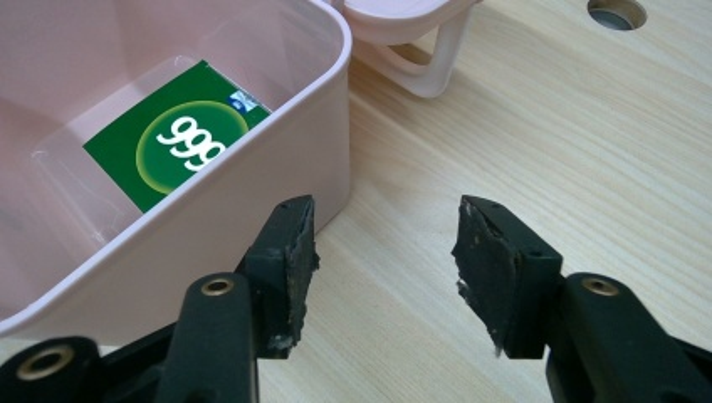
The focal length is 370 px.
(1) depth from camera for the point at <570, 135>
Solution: 26.4 cm
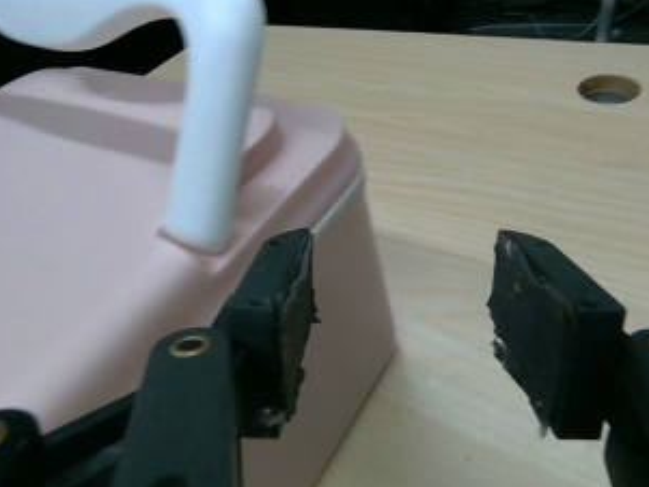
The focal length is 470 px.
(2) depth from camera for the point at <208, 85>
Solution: 13.1 cm
